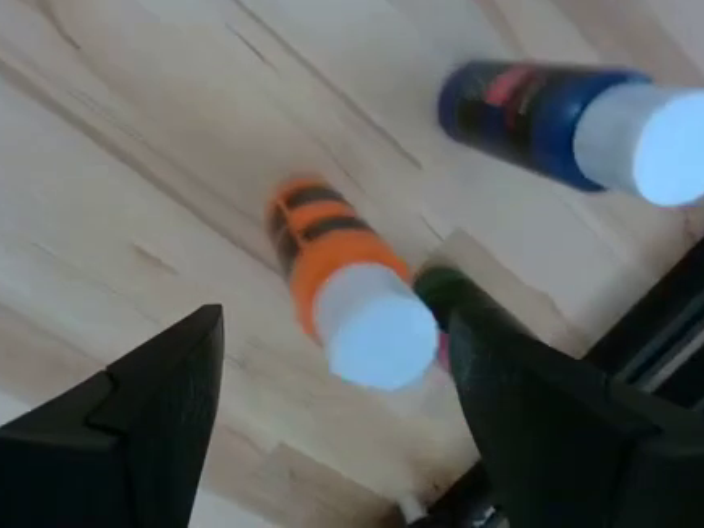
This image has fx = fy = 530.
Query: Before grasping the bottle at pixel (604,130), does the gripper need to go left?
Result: nope
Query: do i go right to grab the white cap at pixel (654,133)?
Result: yep
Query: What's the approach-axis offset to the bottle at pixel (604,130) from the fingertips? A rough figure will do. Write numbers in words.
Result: three centimetres
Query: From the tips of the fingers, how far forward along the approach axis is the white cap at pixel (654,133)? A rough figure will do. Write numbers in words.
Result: two centimetres
